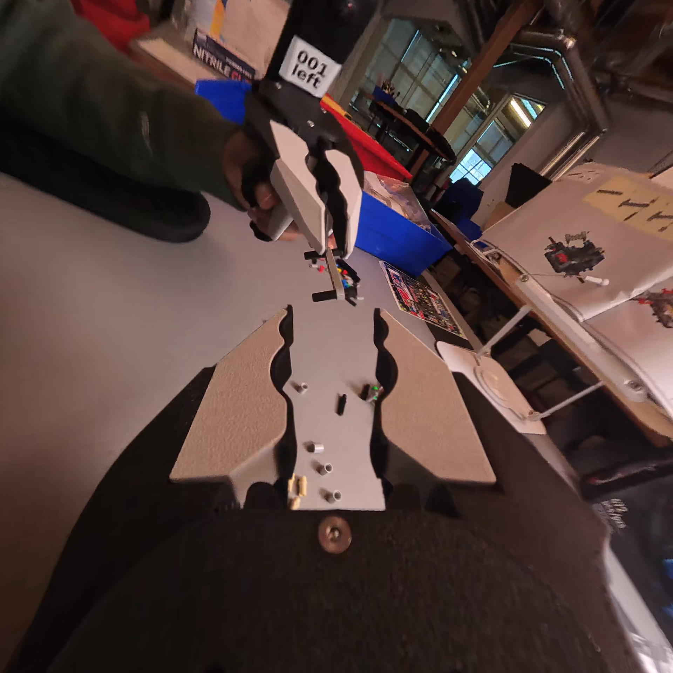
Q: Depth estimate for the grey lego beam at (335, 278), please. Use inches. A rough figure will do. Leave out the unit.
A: 6
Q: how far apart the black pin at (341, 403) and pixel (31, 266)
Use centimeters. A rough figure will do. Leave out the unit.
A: 26
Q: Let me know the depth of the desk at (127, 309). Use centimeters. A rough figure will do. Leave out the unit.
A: 22
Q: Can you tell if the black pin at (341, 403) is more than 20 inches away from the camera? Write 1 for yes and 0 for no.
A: 0
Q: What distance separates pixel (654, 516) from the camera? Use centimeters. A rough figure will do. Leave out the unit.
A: 36
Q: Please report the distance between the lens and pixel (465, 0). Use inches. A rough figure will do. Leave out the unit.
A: 155
